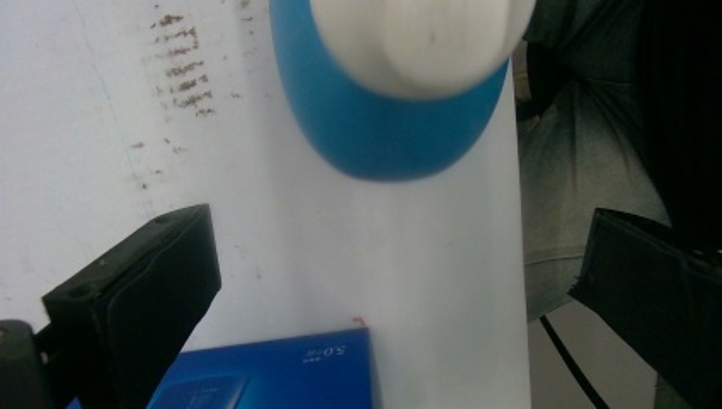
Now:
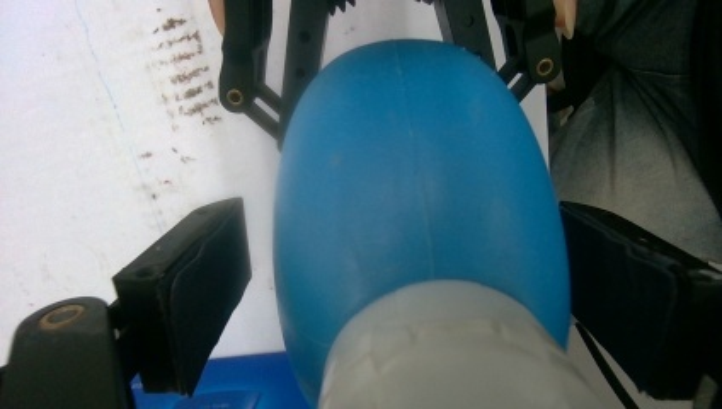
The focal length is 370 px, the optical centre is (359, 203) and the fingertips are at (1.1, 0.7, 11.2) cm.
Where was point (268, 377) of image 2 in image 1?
[255, 362]
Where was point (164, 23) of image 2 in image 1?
[161, 18]
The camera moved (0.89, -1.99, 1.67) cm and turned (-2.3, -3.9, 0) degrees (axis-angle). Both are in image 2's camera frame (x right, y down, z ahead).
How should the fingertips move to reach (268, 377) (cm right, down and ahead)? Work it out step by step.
In image 1: (255, 362)
Lens distortion: small
With the camera's turn undone = (255, 362) rotated by (2.3, 3.9, 0) degrees = (283, 342)
Shift in y = 342 - 377 = -35 px
Pixels from centre = 342 - 203 = 139 px
Depth = (focal length × move down - pixels from centre × move ahead) / shift = (370 × (-1.99) - 139 × 1.67) / (-35) = (-736.3 - 232.13) / (-35) = -968.43 / (-35) = 27.7 cm
Right of the camera = (x - centre x) × depth / focal length = (268 - 359) × 27.7 / 370 = -6.8 cm
Down from the camera = (y - centre y) × depth / focal length = (377 - 203) × 27.7 / 370 = 13.0 cm
From the fingertips = (right, down, depth) - fingertips = (-6.8, 13.0, 27.7) - (1.1, 0.7, 11.2) = (-7.9, 12.3, 16.5) cm
Between the fingers? no
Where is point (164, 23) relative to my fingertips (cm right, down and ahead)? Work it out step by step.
In image 1: (161, 18)
Lens distortion: small
With the camera's turn undone = (161, 18) rotated by (2.3, 3.9, 0) degrees = (189, 6)
Shift in x = 189 - 164 = 25 px
Pixels from centre = 189 - 359 = -170 px
Depth = (focal length × move right - pixels from centre × move ahead) / shift = (370 × 0.89 - (-170) × 1.67) / 25 = (329.3 - (-283.9)) / 25 = 613.2 / 25 = 24.5 cm
Right of the camera ≈ -13.1 cm
Down from the camera ≈ -12.1 cm
From the fingertips = (right, down, depth) - fingertips = (-13.1, -12.1, 24.5) - (1.1, 0.7, 11.2) = (-14.2, -12.8, 13.3) cm
Between the fingers? no
